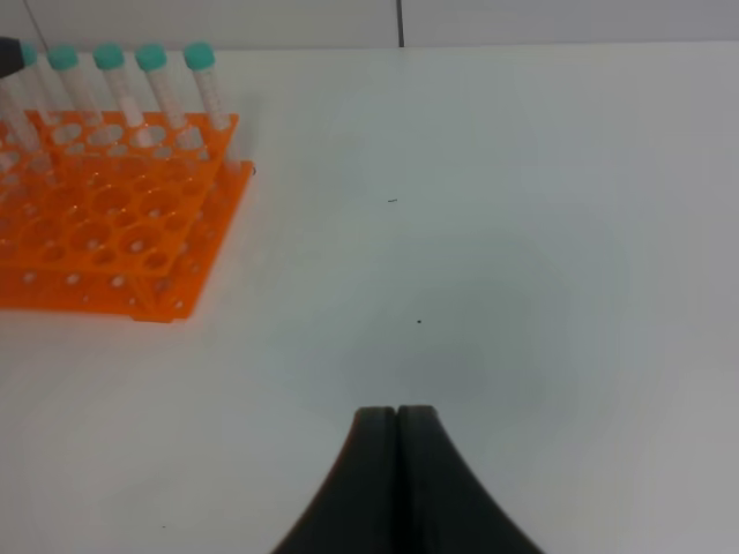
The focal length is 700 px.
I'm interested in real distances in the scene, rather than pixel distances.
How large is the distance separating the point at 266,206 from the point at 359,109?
144 millimetres

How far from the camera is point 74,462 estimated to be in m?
0.428

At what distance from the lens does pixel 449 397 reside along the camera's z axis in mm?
436

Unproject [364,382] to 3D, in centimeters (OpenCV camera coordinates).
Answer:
(-0.4, 6.7, 44.8)

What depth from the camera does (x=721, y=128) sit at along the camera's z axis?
585 millimetres

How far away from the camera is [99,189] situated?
0.501 meters

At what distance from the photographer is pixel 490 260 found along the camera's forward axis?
50.9 centimetres

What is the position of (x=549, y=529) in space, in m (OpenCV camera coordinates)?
(0.095, 0.134, 0.379)

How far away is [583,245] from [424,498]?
452 millimetres

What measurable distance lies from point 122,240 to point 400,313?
191 mm

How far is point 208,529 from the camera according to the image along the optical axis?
1.292 ft

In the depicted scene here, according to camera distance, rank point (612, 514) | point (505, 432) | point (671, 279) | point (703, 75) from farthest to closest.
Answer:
point (703, 75)
point (671, 279)
point (505, 432)
point (612, 514)

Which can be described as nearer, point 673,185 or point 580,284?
point 580,284

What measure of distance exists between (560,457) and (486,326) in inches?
3.99

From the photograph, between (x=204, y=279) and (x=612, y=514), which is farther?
(x=204, y=279)

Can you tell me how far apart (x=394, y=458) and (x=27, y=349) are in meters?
0.460

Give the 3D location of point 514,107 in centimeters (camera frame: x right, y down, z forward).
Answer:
(12.7, -15.1, 62.7)

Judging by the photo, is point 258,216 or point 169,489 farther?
point 258,216

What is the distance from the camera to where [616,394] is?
0.429 metres

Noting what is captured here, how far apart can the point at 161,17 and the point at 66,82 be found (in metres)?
0.228

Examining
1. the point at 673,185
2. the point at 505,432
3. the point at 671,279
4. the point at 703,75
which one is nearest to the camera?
the point at 505,432

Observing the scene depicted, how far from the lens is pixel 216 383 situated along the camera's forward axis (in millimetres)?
457

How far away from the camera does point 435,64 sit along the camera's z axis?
2.240 feet
